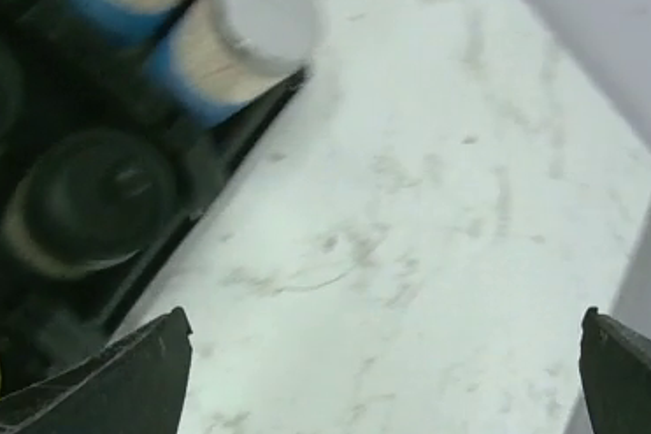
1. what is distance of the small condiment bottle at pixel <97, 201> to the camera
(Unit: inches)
Its depth is about 12.2 in.
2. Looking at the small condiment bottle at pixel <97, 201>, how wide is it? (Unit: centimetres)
Maybe 8.3 cm.
